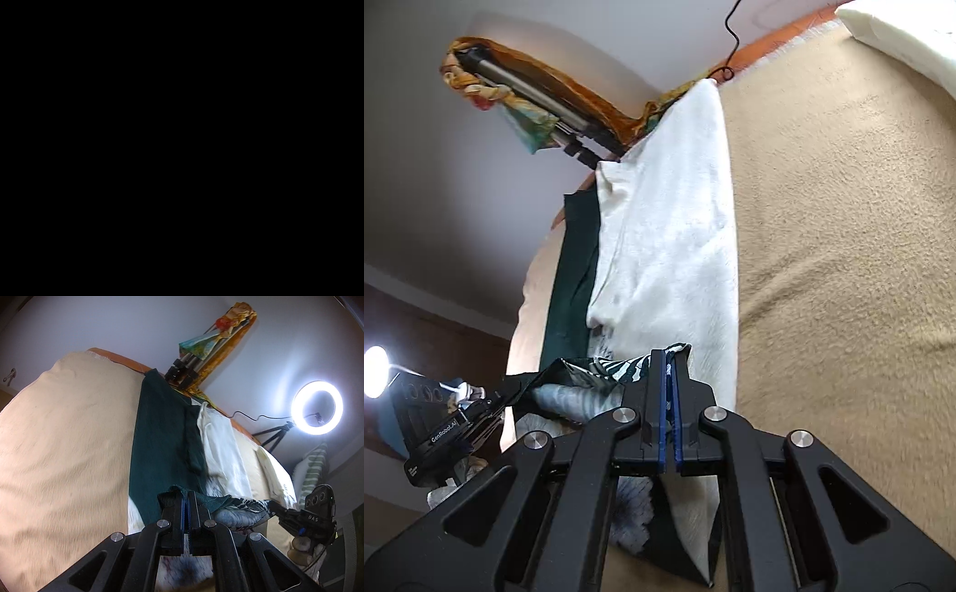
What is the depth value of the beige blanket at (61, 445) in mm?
around 123 mm
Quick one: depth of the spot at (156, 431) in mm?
around 227 mm
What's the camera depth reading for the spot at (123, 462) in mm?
around 164 mm
